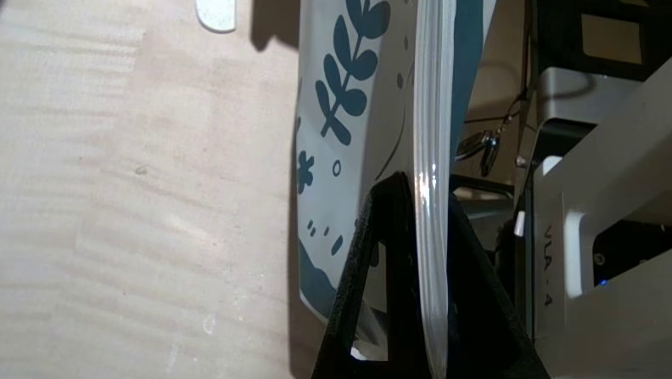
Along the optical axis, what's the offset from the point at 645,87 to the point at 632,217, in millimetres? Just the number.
120
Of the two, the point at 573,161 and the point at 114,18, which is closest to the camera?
point at 114,18
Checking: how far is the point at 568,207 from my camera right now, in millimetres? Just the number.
379
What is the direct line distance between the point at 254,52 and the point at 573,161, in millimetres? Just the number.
230
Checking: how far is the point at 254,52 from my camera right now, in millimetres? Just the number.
327
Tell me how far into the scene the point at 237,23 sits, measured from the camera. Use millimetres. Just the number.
333
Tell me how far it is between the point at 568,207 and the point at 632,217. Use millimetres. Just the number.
84
